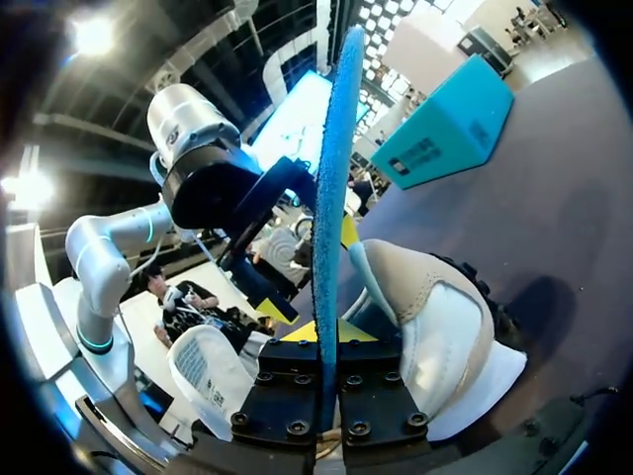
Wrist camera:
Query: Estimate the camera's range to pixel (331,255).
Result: 63 mm
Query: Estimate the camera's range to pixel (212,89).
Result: 3313 mm
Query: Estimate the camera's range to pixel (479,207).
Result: 216 mm
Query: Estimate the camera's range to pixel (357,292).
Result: 376 mm
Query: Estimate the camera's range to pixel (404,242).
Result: 354 mm
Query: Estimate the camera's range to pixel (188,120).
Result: 159 mm
